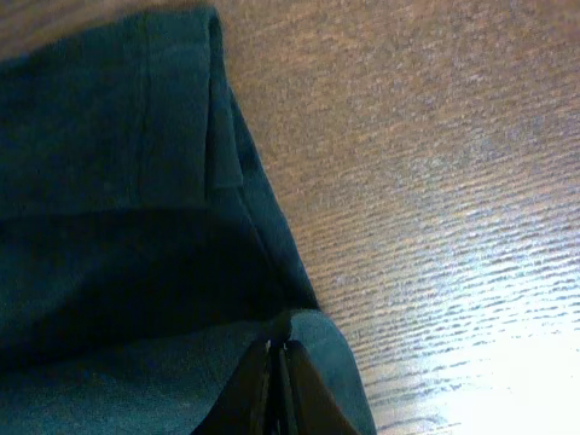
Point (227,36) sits 12.6 cm from the camera.
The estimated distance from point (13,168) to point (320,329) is 12.4 cm.
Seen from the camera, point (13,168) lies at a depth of 13.6 cm.
